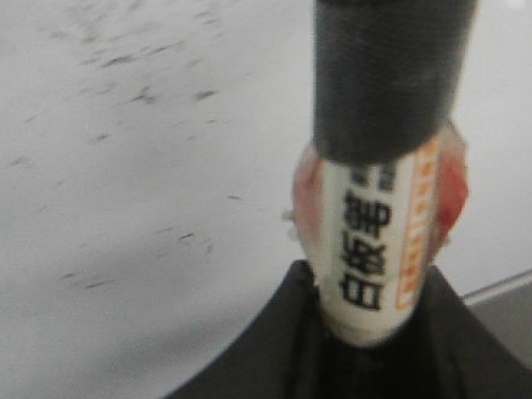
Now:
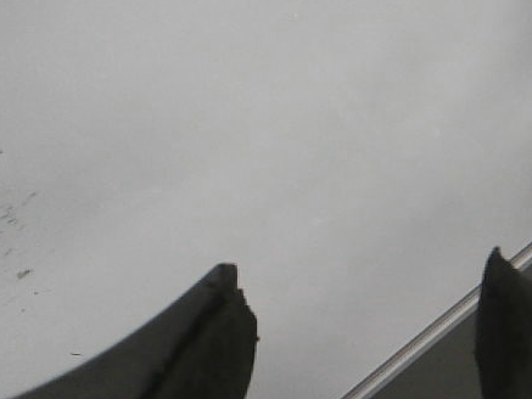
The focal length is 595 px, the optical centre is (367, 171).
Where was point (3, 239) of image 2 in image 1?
[189, 46]
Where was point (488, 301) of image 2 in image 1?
on the gripper
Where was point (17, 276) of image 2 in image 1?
[195, 98]
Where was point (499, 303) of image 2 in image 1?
on the gripper
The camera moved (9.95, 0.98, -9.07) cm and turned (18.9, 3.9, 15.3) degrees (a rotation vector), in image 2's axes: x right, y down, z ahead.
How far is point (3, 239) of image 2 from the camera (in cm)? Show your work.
In image 1: (189, 46)
Lens distortion: small
With the camera's turn undone = (189, 46) rotated by (-18.9, -3.9, -15.3) degrees = (143, 300)
Parallax in x = 143 - 3 = 140 px
Pixels from centre = 143 - 367 = -224 px
Depth = (focal length * move right - pixels from centre * move ahead) / parallax = (595 * 9.95 - (-224) * (-9.07)) / 140 = (5920.25 - 2031.68) / 140 = 3888.57 / 140 = 27.8 cm
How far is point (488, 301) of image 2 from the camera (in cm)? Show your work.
In image 1: it moves with the camera, so can't triangulate
Estimated depth ≈ 11.2 cm
